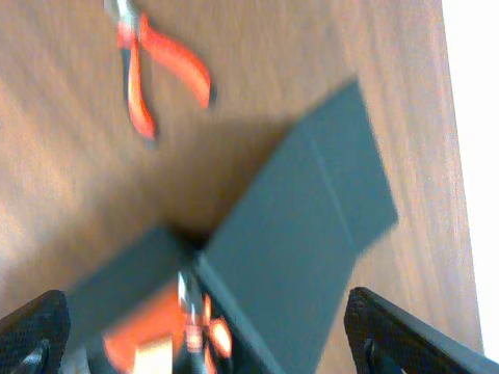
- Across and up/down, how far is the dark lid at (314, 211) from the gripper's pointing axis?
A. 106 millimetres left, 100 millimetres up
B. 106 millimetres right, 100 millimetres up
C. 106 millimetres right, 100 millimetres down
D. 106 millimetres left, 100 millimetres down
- C.
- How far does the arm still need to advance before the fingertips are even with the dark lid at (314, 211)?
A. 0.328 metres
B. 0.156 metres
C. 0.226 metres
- C.
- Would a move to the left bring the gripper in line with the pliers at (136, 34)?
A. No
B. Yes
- B.
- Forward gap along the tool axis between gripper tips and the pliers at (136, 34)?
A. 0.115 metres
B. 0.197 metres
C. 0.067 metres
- B.
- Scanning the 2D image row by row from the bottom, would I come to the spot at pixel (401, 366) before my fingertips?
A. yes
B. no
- A.
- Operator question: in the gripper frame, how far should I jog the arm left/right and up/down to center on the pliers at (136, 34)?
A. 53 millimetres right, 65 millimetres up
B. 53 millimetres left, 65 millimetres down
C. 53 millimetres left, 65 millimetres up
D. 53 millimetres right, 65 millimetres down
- C.
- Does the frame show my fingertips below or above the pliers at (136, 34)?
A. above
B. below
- B.
